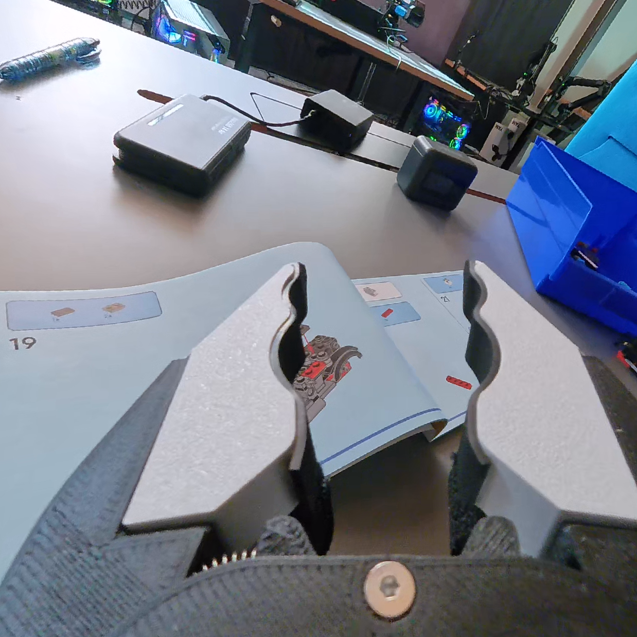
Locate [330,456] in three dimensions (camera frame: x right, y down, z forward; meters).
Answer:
(0.007, 0.056, 0.173)

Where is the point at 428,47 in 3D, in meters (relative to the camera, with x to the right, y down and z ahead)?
(1.058, -2.552, 3.708)

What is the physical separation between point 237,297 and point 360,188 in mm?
256

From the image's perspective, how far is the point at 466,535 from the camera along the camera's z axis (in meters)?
0.179

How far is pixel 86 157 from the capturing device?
0.294 metres

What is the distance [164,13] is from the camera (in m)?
1.928

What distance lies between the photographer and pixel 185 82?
17.86 inches

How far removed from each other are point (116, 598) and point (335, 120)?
51.7 centimetres

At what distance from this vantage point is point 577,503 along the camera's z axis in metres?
0.058

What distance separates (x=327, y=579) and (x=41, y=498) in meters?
0.133

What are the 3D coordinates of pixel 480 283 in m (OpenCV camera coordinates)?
(0.047, -0.010, 0.112)

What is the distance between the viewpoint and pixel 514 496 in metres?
0.062

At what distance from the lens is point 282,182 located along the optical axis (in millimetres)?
372

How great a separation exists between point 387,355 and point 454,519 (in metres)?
0.083

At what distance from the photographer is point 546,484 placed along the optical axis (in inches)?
2.40

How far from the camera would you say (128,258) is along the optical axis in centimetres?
24.2
